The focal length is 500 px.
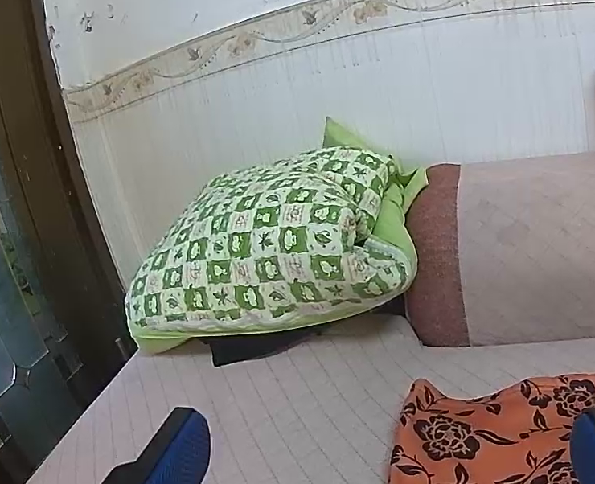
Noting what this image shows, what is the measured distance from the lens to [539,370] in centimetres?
61.1

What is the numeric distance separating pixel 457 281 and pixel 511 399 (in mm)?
236

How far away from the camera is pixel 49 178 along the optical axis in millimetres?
1165

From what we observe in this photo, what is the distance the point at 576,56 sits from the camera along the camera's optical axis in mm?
801

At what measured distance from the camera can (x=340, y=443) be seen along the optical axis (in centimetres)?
58.3

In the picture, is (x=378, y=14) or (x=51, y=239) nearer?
(x=378, y=14)

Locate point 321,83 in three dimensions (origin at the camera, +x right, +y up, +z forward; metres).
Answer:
(0.043, 0.342, 1.026)

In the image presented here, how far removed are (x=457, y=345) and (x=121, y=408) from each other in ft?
1.891

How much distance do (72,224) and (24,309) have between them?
273mm

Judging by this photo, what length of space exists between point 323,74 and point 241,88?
20.1 cm

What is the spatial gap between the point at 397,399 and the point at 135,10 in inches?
43.40

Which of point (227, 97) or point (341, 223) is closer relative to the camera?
point (341, 223)

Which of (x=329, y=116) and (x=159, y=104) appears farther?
(x=159, y=104)

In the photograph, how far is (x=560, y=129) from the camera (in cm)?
86.7

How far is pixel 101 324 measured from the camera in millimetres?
1290

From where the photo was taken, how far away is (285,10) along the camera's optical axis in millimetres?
995

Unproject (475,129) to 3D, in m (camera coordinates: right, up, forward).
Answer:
(0.354, 0.233, 0.937)

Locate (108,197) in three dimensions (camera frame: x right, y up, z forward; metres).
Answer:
(-0.540, 0.131, 1.330)

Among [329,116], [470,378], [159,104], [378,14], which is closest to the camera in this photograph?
[470,378]

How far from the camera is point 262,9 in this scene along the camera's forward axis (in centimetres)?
101.1

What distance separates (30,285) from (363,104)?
2.923 feet

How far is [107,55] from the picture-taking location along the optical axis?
3.957 feet

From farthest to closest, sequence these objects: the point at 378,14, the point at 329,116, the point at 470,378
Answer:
the point at 329,116
the point at 378,14
the point at 470,378
